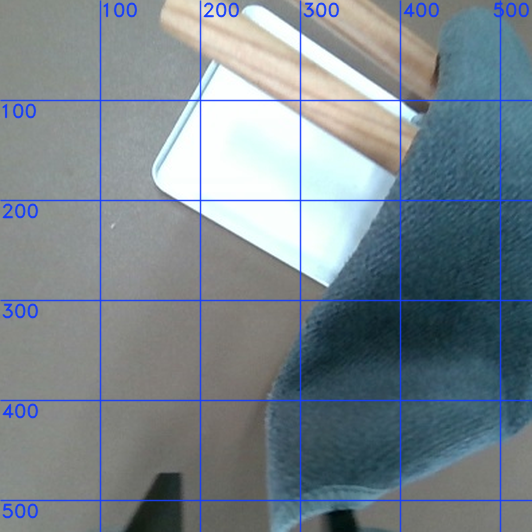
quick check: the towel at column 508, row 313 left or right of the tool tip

right

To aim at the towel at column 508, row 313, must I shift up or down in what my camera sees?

up

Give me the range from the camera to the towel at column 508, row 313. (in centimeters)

15.0

